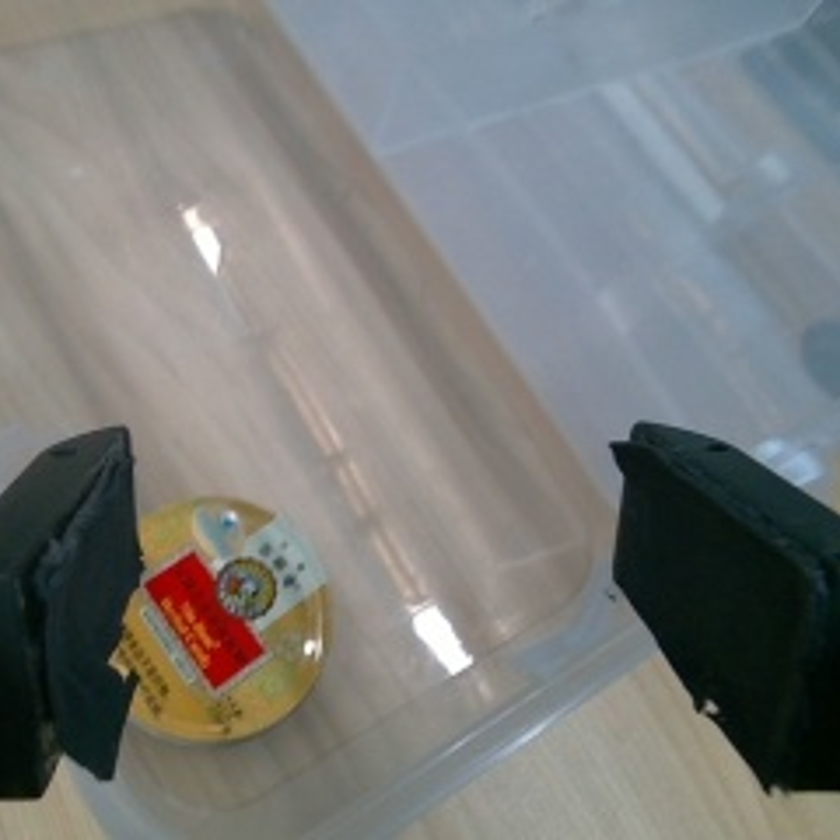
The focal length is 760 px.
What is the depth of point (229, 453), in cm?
26.6
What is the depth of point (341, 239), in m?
0.31
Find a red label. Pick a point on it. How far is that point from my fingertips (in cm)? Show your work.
Where the fingertips would meet: pixel (373, 464), depth ≈ 11.2 cm
Red label: pixel (218, 638), depth ≈ 21.3 cm
Forward = object depth - fingertip depth = 21.3 - 11.2 = 10.1 cm
Right of the fingertips ≈ -3.5 cm
Down from the fingertips ≈ 5.5 cm
Distance = √(forward² + right² + down²) = √(10.1² + (-3.5)² + 5.5²) = 12.0 cm
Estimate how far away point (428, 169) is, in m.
0.34
